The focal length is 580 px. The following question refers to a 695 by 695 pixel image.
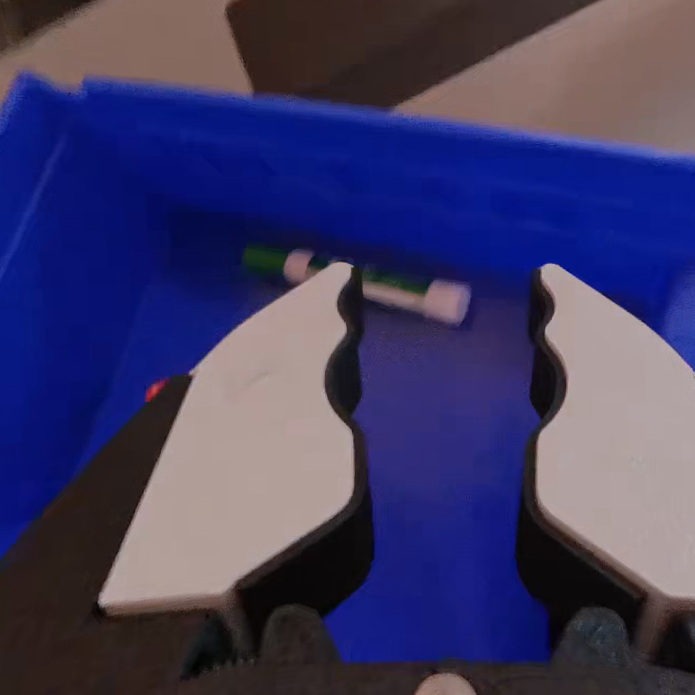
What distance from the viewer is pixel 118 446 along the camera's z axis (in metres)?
0.088

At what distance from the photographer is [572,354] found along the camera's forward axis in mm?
93

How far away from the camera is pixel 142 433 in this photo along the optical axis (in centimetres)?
9.0

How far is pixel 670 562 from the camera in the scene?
0.062 metres

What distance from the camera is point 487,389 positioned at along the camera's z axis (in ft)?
0.861

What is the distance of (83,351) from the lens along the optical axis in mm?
330

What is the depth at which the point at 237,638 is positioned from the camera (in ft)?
0.228

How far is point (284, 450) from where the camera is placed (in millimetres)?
84
